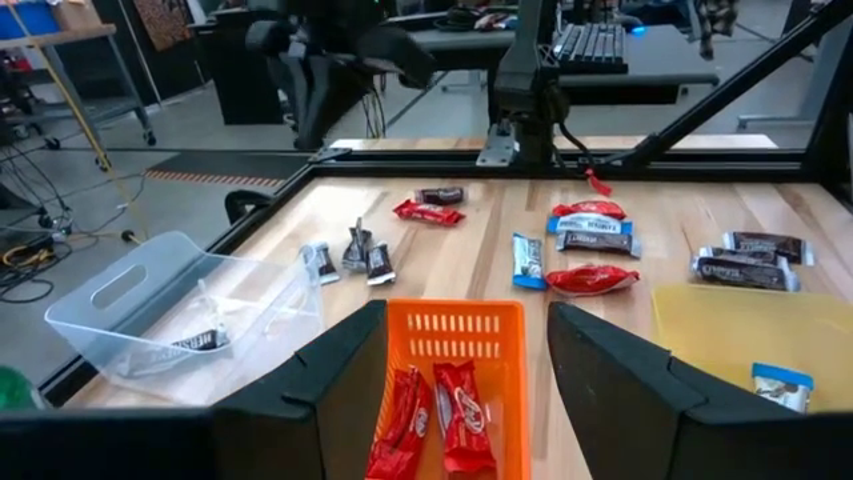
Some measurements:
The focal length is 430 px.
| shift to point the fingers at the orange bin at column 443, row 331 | Left by 0 centimeters, then down by 13 centimeters. |
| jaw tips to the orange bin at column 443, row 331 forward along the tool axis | 21 centimeters. |
